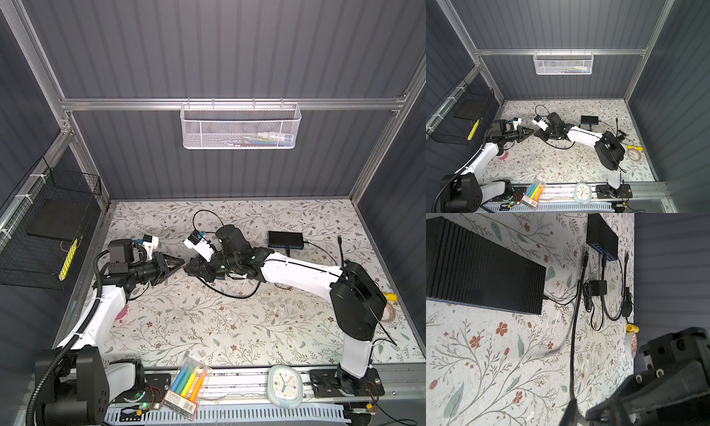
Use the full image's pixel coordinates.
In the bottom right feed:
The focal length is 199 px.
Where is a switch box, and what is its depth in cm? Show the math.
Location: (477, 278)
Edges: (475, 306), (485, 238)
Apparent span = √((485 − 475)² + (306 − 238)²) = 69 px
True span ≈ 6.5 cm
Depth = focal length × true span / apparent span = 199 × 6.5 / 69 = 18.7 cm
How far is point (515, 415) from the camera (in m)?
0.273
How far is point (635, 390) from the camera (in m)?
0.153
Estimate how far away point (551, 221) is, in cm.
34.5
